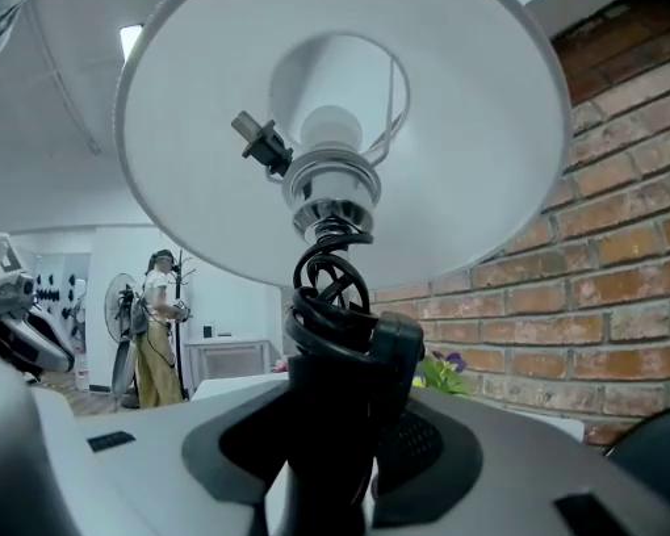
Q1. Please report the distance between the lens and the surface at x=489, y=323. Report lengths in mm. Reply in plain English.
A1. The depth of the surface at x=489, y=323 is 339 mm.

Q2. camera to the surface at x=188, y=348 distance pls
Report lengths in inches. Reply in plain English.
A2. From where the picture was taken, the surface at x=188, y=348 is about 56.8 in away.

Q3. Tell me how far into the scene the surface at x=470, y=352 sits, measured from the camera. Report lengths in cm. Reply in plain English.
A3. The surface at x=470, y=352 appears at a camera distance of 36.7 cm.

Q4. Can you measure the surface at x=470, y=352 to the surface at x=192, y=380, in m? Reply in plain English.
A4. The surface at x=192, y=380 lies at a distance from the surface at x=470, y=352 of about 2.132 m.

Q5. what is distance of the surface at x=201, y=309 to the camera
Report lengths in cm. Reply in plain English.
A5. In camera coordinates, the surface at x=201, y=309 has a depth of 202.4 cm.

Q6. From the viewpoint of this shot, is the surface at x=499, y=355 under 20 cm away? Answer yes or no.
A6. no

